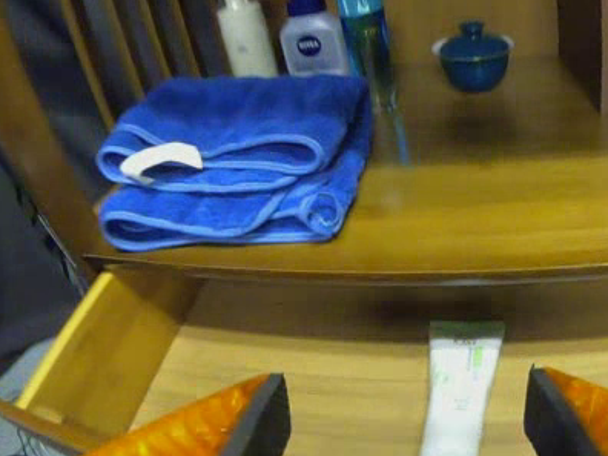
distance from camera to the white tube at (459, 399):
28.3 centimetres.
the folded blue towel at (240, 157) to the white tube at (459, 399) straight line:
22.5 centimetres.
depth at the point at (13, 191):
113.7 centimetres.
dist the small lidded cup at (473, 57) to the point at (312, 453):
37.9 centimetres.
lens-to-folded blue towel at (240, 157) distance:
32.8 centimetres.
